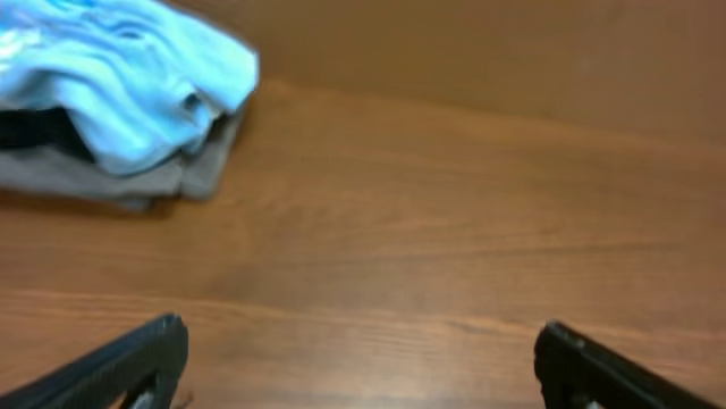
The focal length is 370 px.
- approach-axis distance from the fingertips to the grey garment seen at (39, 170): 231 mm
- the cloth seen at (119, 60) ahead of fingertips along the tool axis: 269 mm
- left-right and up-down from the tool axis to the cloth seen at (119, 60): 213 mm to the left and 46 mm up
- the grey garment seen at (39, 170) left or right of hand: left
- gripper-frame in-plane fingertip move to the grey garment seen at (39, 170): 288 mm to the left and 42 mm down
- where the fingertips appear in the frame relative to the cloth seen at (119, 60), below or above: below
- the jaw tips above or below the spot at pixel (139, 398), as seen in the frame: above
